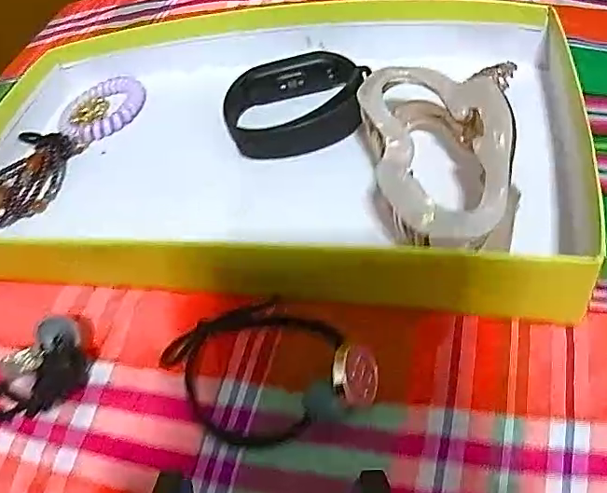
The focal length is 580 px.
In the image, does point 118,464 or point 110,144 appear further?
point 110,144

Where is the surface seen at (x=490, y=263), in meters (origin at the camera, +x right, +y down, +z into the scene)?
(0.052, 0.003, 0.155)

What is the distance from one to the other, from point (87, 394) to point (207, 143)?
0.414ft

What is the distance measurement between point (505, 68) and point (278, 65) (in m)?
0.102

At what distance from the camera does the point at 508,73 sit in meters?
0.241

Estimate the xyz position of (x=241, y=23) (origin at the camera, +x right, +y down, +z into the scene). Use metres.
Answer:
(-0.030, -0.117, 0.283)

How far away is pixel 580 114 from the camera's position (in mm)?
186

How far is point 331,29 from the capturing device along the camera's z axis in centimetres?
27.4

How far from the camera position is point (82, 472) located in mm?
167

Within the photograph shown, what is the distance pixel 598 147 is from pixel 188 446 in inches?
7.80

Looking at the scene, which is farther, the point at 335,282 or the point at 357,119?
the point at 357,119

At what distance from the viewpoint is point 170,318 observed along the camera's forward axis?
200 mm

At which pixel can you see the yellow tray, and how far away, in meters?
[272, 268], 0.181 meters

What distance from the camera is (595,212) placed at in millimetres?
157

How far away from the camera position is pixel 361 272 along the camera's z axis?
0.564 ft

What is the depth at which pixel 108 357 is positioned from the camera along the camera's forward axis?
0.195m

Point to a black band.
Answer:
[291,105]

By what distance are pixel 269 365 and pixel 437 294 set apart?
5.8 centimetres

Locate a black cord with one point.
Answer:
(272, 380)

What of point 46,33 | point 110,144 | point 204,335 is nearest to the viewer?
point 204,335
